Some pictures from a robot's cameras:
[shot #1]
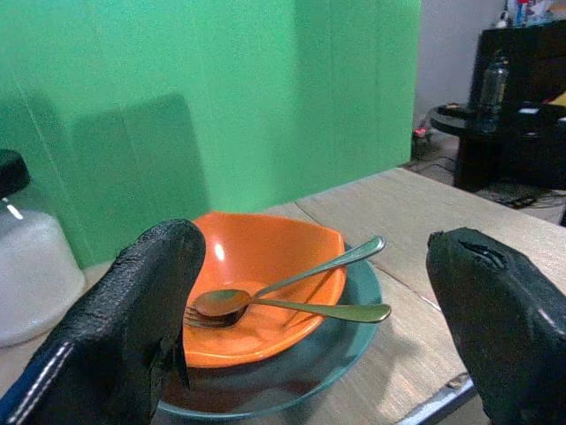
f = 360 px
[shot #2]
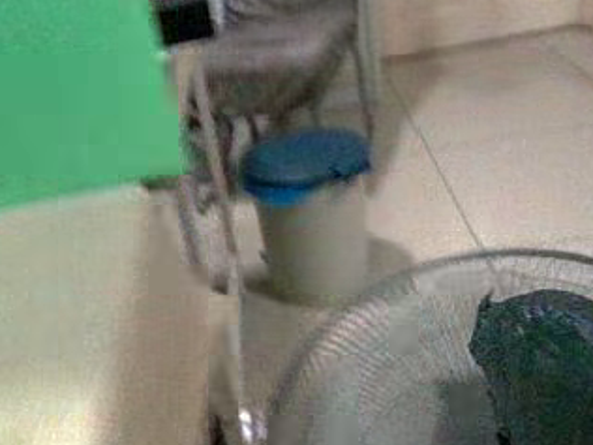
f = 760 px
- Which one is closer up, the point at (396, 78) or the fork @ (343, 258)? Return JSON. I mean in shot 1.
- {"answer": "fork @ (343, 258)"}
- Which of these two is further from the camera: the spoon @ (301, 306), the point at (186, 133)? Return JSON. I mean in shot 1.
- {"answer": "point at (186, 133)"}
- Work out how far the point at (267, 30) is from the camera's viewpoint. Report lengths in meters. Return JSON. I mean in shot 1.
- {"answer_m": 0.422}
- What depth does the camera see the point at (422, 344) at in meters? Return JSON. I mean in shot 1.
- {"answer_m": 0.279}
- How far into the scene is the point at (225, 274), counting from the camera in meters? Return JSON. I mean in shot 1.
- {"answer_m": 0.351}
